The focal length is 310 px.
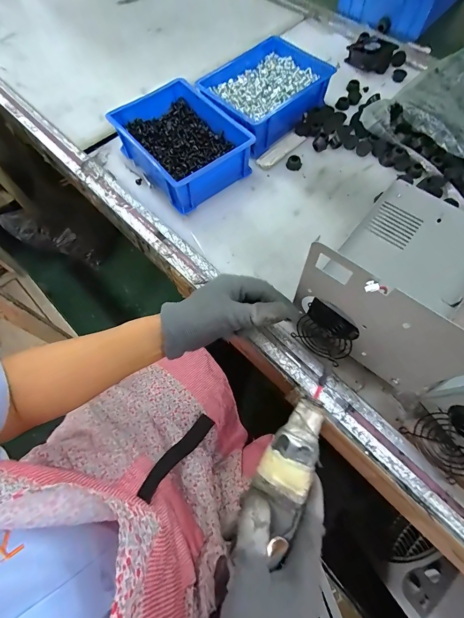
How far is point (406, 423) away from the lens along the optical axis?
345 millimetres

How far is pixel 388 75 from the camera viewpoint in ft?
1.932

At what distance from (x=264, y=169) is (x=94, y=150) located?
0.297m

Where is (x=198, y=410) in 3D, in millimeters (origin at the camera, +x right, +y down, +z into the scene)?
(-51, 159, 478)

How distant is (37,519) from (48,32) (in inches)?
36.52

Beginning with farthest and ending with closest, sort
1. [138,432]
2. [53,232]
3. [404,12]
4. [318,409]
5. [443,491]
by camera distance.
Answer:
[53,232] → [404,12] → [138,432] → [443,491] → [318,409]

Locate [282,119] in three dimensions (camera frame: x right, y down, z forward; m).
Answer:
(0.083, -0.309, 0.501)

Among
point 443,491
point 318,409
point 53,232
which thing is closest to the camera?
point 318,409

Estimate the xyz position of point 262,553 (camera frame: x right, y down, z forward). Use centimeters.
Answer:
(2.1, 17.1, 21.5)

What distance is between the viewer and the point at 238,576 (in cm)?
21.5

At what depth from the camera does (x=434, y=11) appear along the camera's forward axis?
61.8 cm

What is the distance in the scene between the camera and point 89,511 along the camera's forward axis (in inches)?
8.02

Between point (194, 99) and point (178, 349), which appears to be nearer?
point (178, 349)

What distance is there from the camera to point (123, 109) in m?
0.481

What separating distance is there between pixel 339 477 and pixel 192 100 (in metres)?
0.630

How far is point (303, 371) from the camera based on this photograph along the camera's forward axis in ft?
1.212

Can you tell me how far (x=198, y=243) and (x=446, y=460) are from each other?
15.45 inches

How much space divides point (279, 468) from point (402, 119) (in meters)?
0.539

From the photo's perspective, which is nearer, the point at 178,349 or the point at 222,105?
the point at 178,349

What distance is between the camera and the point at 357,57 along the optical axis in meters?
0.587

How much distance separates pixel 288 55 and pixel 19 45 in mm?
587

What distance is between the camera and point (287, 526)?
0.236 m

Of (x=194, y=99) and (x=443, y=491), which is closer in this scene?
(x=443, y=491)
